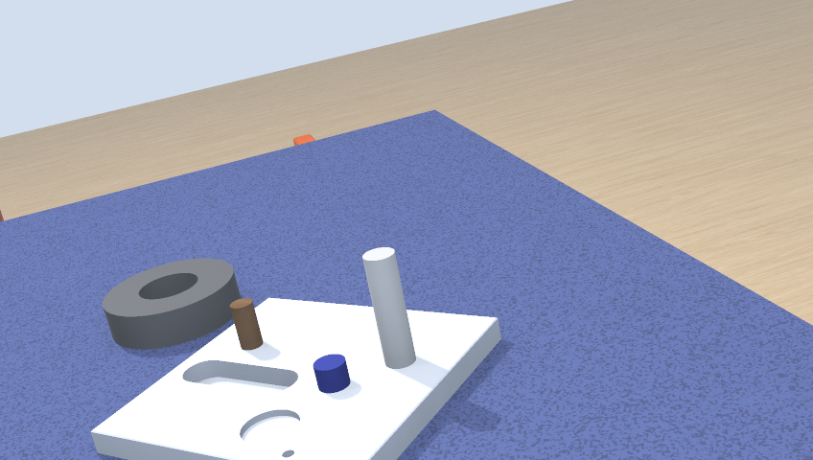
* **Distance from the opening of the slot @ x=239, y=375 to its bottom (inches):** 0.4 inches
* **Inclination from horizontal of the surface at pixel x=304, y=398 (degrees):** 0°
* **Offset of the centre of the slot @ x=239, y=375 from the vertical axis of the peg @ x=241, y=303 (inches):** 1.1 inches
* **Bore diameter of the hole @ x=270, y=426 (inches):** 1.0 inches
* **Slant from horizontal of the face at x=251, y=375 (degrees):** 90°
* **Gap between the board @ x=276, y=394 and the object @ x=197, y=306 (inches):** 0.9 inches
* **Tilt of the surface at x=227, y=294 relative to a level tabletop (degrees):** 90°
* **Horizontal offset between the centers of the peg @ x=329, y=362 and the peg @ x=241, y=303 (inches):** 2.6 inches
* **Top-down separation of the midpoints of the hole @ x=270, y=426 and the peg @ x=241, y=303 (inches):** 3.1 inches
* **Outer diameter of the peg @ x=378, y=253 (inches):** 0.5 inches
